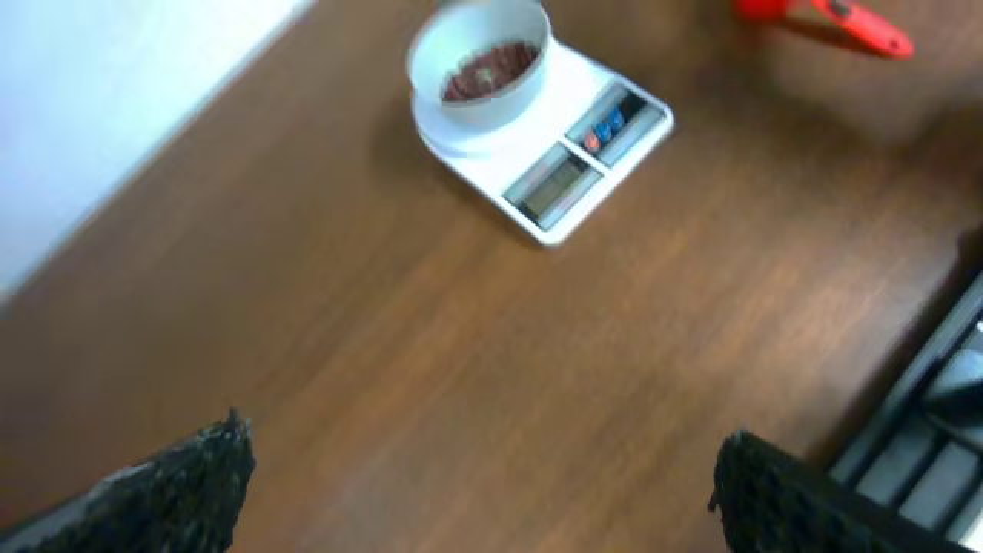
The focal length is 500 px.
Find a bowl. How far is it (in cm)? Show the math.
Position in the image: (472, 25)
Endpoints: (407, 64), (544, 64)
Size in the image = 544 - 407 = 137 px
Actual size: about 11.5 cm
Depth = focal length * actual size / size in the image = 500 * 11.5 / 137 = 42.0 cm
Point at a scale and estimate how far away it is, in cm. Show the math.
Position in the image: (544, 163)
Endpoints: (473, 186), (593, 61)
Size in the image = sqrt((593 - 473)^2 + (186 - 61)^2) = 173 px
Actual size: about 15.5 cm
Depth = focal length * actual size / size in the image = 500 * 15.5 / 173 = 44.8 cm
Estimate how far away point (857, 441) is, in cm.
28.2
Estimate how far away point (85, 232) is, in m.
0.597
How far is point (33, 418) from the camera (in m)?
0.500
